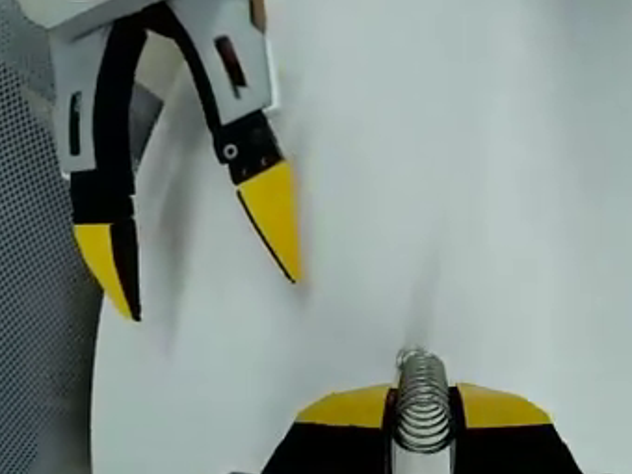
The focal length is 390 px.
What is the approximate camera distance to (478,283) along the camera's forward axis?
193 mm

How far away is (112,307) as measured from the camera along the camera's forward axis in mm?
229

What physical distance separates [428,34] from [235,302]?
21.7 cm

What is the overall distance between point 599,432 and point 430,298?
0.127 meters

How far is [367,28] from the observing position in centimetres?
25.3

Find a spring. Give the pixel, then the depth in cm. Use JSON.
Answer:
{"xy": [428, 396], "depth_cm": 10.3}

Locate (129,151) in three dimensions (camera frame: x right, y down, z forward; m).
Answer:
(-0.091, -0.038, 0.170)

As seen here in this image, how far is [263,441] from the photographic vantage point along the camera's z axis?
0.190 m

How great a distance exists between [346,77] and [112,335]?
225 mm

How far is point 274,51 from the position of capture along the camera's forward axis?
0.854 feet

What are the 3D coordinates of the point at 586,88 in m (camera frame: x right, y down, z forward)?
(0.183, -0.105, 0.212)

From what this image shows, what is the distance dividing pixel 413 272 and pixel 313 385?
0.080 meters

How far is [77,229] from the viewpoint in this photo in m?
0.159

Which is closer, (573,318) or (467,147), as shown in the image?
(573,318)

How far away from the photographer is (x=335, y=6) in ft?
0.867

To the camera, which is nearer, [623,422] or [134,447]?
[623,422]

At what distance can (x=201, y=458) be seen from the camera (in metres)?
0.193

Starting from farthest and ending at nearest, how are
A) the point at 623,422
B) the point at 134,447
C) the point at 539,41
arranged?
the point at 539,41 > the point at 134,447 > the point at 623,422
